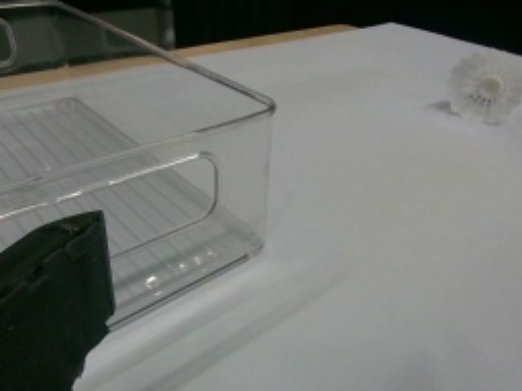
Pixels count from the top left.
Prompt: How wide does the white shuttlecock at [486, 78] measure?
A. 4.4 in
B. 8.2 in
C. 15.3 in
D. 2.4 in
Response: D.

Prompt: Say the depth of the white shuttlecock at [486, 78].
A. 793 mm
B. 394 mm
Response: B.

